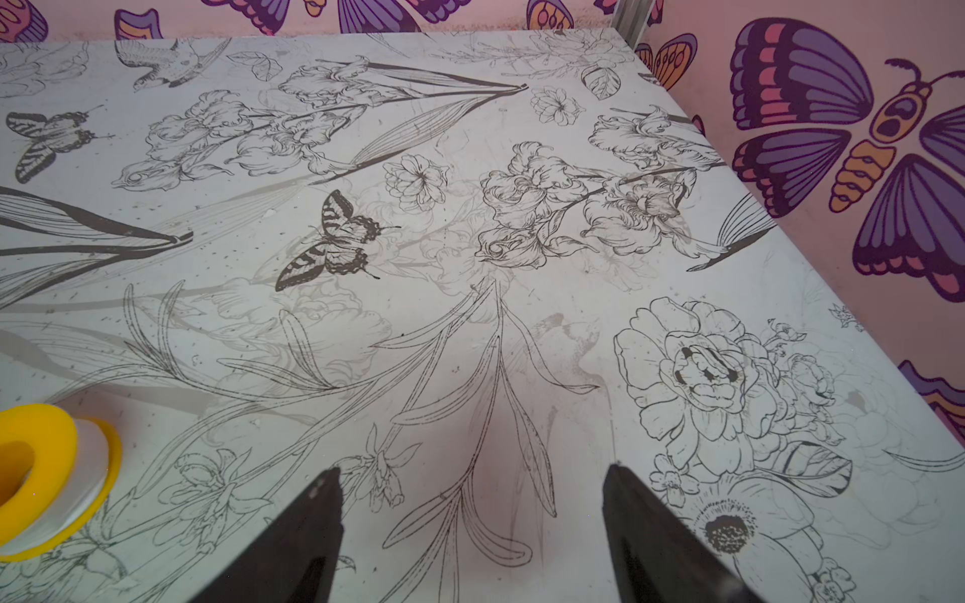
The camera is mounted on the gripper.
Question: The gripper must shift which way to line up with the spool, left or right?
Answer: left

Question: How far forward along the tool axis does the spool sit relative to the gripper's fingertips?
Answer: 4.2 cm

